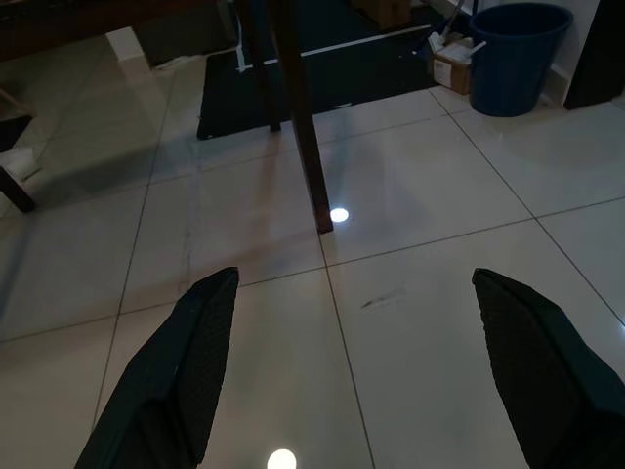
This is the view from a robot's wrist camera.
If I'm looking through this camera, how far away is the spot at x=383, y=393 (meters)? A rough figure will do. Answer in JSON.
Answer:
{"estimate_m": 0.79}
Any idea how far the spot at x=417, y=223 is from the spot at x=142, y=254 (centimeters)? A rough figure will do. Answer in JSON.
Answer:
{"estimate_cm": 79}
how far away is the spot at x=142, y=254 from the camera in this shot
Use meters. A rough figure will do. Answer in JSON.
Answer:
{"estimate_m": 1.17}
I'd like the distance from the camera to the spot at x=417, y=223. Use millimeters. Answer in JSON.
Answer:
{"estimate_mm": 1054}
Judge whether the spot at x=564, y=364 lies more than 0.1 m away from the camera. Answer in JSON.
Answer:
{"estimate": false}
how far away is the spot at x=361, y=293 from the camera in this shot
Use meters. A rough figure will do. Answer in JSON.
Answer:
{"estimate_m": 0.94}
